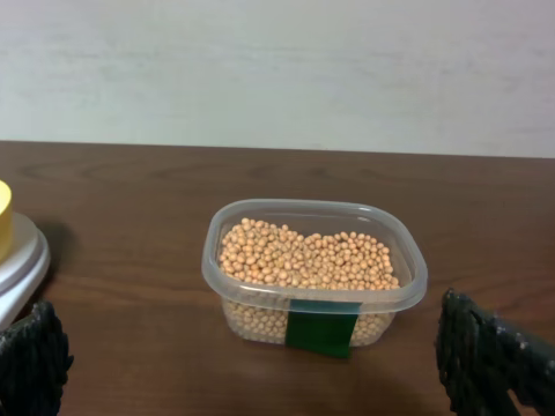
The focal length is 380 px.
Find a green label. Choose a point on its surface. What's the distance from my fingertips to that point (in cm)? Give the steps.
Where the fingertips would meet: at (241, 343), depth ≈ 9.5 cm
Green label: at (319, 331), depth ≈ 27.1 cm
Ahead = object depth - fingertip depth = 27.1 - 9.5 = 17.6 cm
Right of the fingertips ≈ 5.6 cm
Down from the fingertips ≈ 5.6 cm
Straight-line distance = √(ahead² + right² + down²) = √(17.6² + 5.6² + 5.6²) = 19.3 cm
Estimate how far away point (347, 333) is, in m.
0.27
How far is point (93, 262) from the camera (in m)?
0.38
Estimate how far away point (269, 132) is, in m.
0.61
